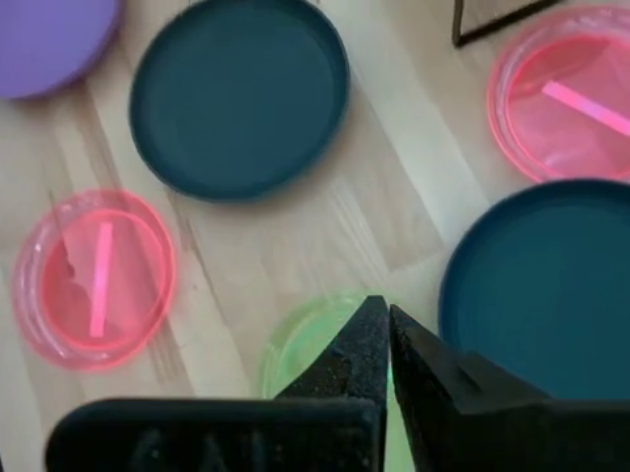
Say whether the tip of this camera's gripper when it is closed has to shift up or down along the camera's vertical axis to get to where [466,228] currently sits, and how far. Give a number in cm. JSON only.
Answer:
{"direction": "up", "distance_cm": 2.5}

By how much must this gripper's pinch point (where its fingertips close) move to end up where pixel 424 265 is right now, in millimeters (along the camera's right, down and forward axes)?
(69, 4, 222)

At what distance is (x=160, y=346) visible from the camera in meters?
0.366

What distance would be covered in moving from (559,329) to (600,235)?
0.074 meters

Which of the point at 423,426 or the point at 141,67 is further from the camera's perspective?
the point at 141,67

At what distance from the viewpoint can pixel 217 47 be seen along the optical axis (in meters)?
0.393

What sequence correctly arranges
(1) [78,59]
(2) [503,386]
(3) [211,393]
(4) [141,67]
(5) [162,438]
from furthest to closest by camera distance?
1. (1) [78,59]
2. (4) [141,67]
3. (3) [211,393]
4. (2) [503,386]
5. (5) [162,438]

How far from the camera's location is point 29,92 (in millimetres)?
422

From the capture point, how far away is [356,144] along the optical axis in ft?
1.179

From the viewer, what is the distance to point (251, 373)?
0.345 meters

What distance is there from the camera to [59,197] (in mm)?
413

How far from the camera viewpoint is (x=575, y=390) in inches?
11.12

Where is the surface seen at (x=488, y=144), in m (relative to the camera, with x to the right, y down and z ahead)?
(0.141, -0.074, 0.335)

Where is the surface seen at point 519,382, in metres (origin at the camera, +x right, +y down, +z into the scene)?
(0.030, 0.022, 0.060)

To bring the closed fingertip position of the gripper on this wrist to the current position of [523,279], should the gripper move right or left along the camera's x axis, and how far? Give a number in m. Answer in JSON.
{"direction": "right", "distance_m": 0.136}

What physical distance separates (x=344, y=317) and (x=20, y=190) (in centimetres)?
33.8

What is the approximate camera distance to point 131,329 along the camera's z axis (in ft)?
1.220

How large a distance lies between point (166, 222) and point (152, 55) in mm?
150

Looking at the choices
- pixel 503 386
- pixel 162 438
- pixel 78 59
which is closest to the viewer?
pixel 162 438

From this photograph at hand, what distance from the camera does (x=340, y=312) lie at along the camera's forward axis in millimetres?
338

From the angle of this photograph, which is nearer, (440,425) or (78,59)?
(440,425)

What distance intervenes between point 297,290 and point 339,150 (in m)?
0.123

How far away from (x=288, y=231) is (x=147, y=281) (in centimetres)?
13.2

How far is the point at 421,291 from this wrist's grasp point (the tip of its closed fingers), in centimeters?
23.0

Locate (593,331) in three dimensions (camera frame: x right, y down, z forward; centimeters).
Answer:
(19.8, 6.7, 28.7)

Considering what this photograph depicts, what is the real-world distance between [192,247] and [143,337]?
86mm

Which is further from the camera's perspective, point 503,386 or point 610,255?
point 610,255
